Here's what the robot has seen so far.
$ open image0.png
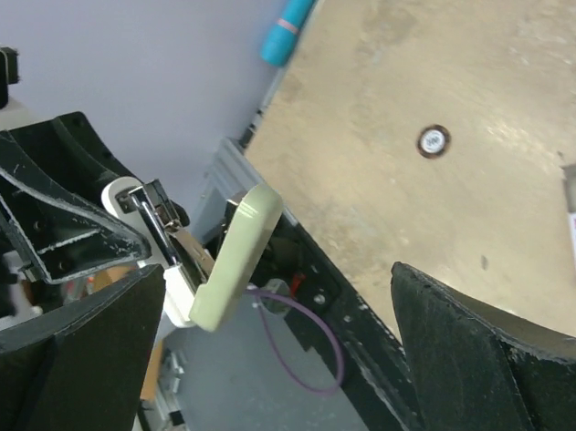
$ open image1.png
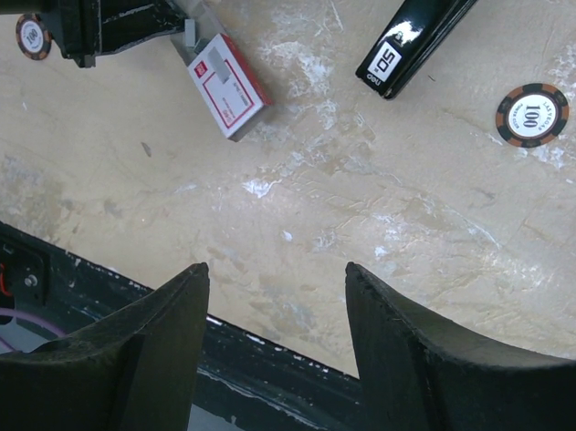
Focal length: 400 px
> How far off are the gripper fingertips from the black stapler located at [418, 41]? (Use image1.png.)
0.17 metres
